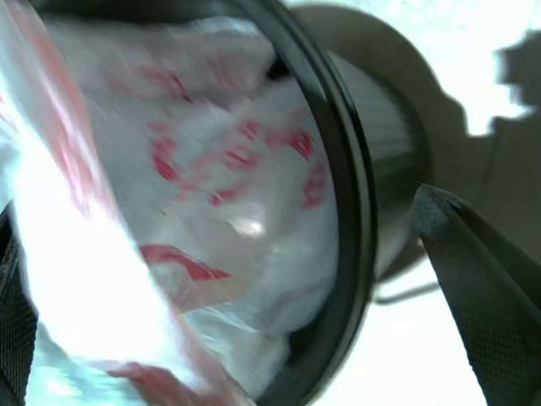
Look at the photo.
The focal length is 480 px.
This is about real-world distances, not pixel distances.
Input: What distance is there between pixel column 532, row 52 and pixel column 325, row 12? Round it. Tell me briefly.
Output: Best guess: 0.17 m.
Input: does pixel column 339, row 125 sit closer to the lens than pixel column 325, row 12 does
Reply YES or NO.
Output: YES.
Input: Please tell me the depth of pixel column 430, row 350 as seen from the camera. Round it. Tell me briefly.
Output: That's 0.45 m.
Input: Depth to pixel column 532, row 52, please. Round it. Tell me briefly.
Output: 0.38 m.
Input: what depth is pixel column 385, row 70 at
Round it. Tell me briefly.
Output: 0.43 m from the camera.
